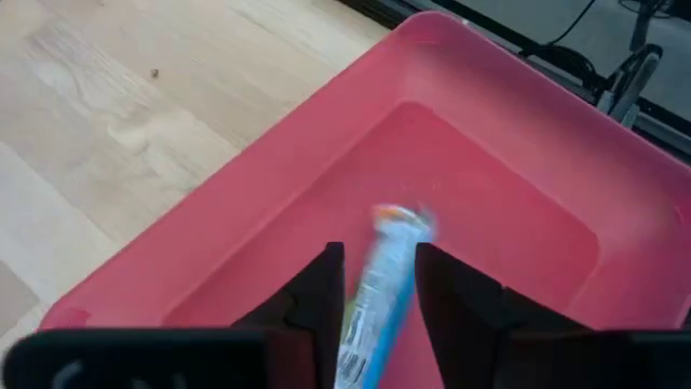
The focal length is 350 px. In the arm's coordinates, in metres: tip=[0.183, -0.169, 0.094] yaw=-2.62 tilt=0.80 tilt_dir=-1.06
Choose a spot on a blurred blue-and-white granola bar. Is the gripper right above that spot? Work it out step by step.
Blurred blue-and-white granola bar: at (383, 269)
Going straight down, the gripper lands at: (366, 295)
Offset right in the image ≈ 0.009 m
Offset up in the image ≈ 0.012 m
Image right, in the arm's axes = (cos(yaw), sin(yaw)) = (cos(-2.62), sin(-2.62)) = (-0.867, -0.498)
Image up, in the arm's axes = (-sin(yaw), cos(yaw)) = (0.498, -0.867)
Move = offset right × image right + offset up × image up = 0.009 × (-0.867, -0.498) + 0.012 × (0.498, -0.867) = (-0.002, -0.015) m
Goal = tip + move = (0.183, -0.169) + (-0.002, -0.015) = (0.181, -0.184) m
Distance to move = √((-0.002)² + (-0.015)²) = 0.015 m
Lined up (within 0.02 m)? 0.015 < 0.02, so yes
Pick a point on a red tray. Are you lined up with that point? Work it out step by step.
Red tray: at (507, 205)
Going straight down, the gripper lands at: (366, 295)
Offset right in the image ≈ 0.098 m
Offset up in the image ≈ 0.062 m
Image right, in the arm's axes = (cos(yaw), sin(yaw)) = (cos(-2.62), sin(-2.62)) = (-0.867, -0.498)
Image up, in the arm's axes = (-sin(yaw), cos(yaw)) = (0.498, -0.867)
Move = offset right × image right + offset up × image up = 0.098 × (-0.867, -0.498) + 0.062 × (0.498, -0.867) = (-0.054, -0.103) m
Goal = tip + move = (0.183, -0.169) + (-0.054, -0.103) = (0.129, -0.272) m
Distance to move = √((-0.054)² + (-0.103)²) = 0.116 m
Lined up (within 0.02 m)? 0.116 ≥ 0.02, so no
